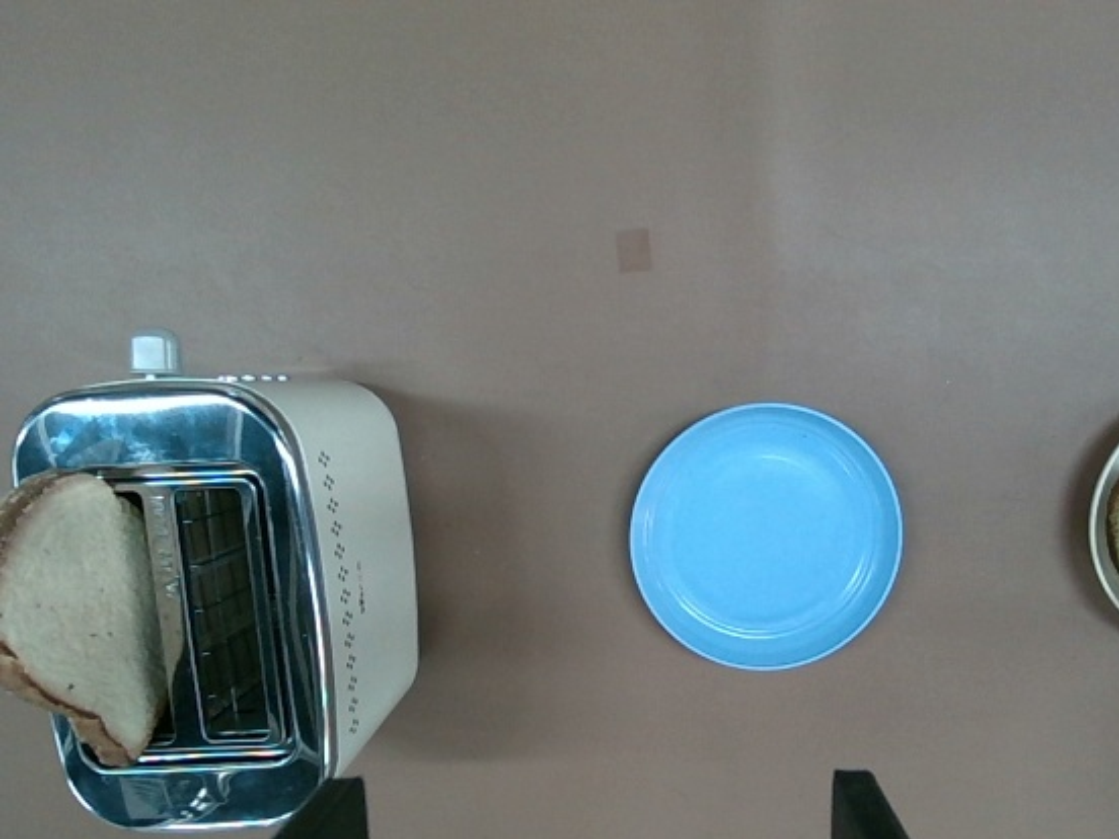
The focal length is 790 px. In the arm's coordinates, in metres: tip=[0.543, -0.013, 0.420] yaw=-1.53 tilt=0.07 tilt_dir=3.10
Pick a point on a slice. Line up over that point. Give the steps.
Slice: at (78, 613)
Going straight down, the gripper lands at: (644, 489)
Offset right in the image ≈ -0.273 m
Offset up in the image ≈ -0.024 m
Image right, in the arm's axes = (cos(yaw), sin(yaw)) = (cos(-1.53), sin(-1.53)) = (0.041, -0.999)
Image up, in the arm's axes = (-sin(yaw), cos(yaw)) = (0.999, 0.041)
Move = offset right × image right + offset up × image up = -0.273 × (0.041, -0.999) + (-0.024) × (0.999, 0.041) = (-0.035, 0.272) m
Target = tip + move = (0.543, -0.013) + (-0.035, 0.272) = (0.508, 0.259) m
Length of the move = √((-0.035)² + 0.272²) = 0.274 m
Lined up to begin with (within 0.02 m)? 0.274 ≥ 0.02, so no
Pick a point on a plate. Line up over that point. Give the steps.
Plate: at (767, 507)
Going straight down, the gripper lands at: (644, 489)
Offset right in the image ≈ 0.090 m
Offset up in the image ≈ -0.019 m
Image right, in the arm's axes = (cos(yaw), sin(yaw)) = (cos(-1.53), sin(-1.53)) = (0.041, -0.999)
Image up, in the arm's axes = (-sin(yaw), cos(yaw)) = (0.999, 0.041)
Move = offset right × image right + offset up × image up = 0.090 × (0.041, -0.999) + (-0.019) × (0.999, 0.041) = (-0.015, -0.091) m
Target = tip + move = (0.543, -0.013) + (-0.015, -0.091) = (0.528, -0.104) m
Length of the move = √((-0.015)² + (-0.091)²) = 0.092 m
Lined up to begin with (within 0.02 m)? 0.092 ≥ 0.02, so no
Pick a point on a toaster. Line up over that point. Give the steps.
Toaster: at (264, 481)
Going straight down, the gripper lands at: (644, 489)
Offset right in the image ≈ -0.193 m
Offset up in the image ≈ 0.034 m
Image right, in the arm's axes = (cos(yaw), sin(yaw)) = (cos(-1.53), sin(-1.53)) = (0.041, -0.999)
Image up, in the arm's axes = (-sin(yaw), cos(yaw)) = (0.999, 0.041)
Move = offset right × image right + offset up × image up = -0.193 × (0.041, -0.999) + 0.034 × (0.999, 0.041) = (0.026, 0.194) m
Target = tip + move = (0.543, -0.013) + (0.026, 0.194) = (0.569, 0.181) m
Length of the move = √(0.026² + 0.194²) = 0.196 m
Lined up to begin with (within 0.02 m)? 0.196 ≥ 0.02, so no
